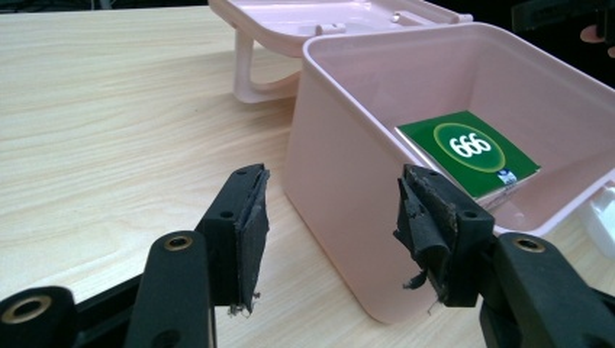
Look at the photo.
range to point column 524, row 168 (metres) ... 0.224
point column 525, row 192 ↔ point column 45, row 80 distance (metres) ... 0.477
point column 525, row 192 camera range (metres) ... 0.295
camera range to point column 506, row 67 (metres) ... 0.281
